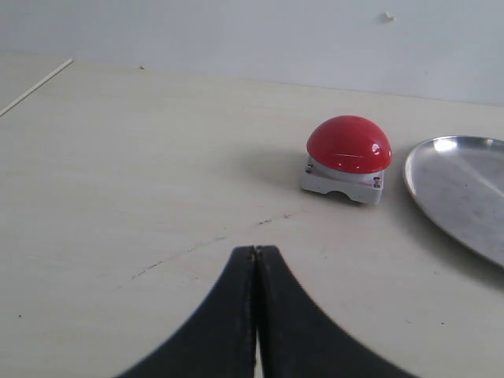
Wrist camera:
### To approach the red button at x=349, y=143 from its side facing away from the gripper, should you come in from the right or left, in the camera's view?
right

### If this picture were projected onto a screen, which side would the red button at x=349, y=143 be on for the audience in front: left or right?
right

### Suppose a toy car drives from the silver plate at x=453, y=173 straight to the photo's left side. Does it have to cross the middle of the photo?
yes

